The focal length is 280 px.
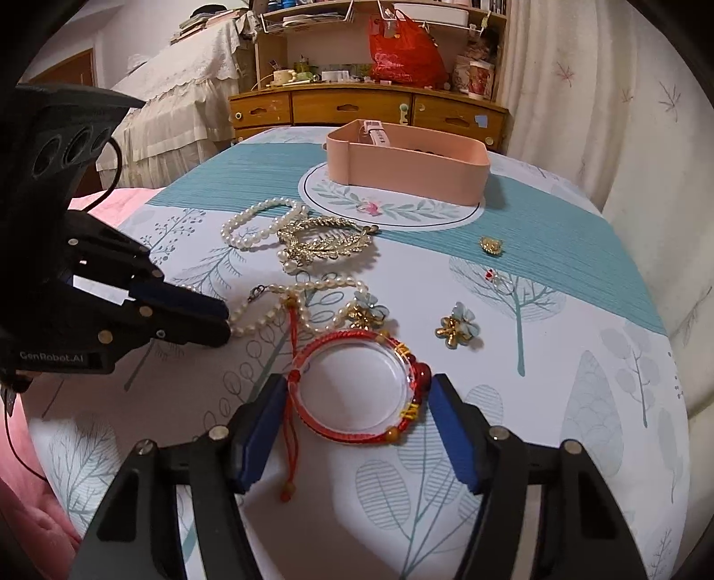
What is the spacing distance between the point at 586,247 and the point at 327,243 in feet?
0.901

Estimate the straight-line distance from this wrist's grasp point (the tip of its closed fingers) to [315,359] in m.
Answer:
0.026

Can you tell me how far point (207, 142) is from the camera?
100.4 centimetres

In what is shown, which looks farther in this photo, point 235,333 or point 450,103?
point 450,103

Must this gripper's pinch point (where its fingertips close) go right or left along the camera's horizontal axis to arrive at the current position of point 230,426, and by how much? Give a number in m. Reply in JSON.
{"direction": "left", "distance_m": 0.044}

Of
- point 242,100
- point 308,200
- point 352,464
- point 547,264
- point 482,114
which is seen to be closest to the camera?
point 352,464

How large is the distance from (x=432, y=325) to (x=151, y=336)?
0.148m

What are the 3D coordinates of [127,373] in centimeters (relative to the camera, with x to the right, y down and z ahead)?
(-14.6, 4.2, 12.3)

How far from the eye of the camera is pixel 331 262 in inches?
7.26

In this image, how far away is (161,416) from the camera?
0.110 m

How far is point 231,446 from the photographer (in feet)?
0.228

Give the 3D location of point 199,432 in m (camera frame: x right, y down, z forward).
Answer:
(-0.078, 0.062, 0.107)

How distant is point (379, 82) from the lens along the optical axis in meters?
0.861

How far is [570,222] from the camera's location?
0.250 metres

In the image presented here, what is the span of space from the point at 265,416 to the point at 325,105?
1137 millimetres

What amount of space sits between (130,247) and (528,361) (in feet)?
0.805

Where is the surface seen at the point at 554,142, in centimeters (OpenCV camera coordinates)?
(48.7, -40.8, 45.3)

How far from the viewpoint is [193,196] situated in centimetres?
27.5

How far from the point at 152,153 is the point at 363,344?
68.39 inches

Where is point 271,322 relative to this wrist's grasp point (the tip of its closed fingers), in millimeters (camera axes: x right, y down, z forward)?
(-51, -28, 22)

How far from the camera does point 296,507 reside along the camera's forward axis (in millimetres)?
89

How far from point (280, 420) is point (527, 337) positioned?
0.475ft

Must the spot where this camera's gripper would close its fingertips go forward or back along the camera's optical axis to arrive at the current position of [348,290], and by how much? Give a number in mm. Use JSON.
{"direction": "forward", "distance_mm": 39}

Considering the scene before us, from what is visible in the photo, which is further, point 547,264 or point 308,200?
point 308,200

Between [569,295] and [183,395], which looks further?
[569,295]

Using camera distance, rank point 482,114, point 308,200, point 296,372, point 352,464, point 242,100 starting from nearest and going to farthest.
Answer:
point 352,464, point 296,372, point 308,200, point 482,114, point 242,100

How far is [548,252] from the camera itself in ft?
0.668
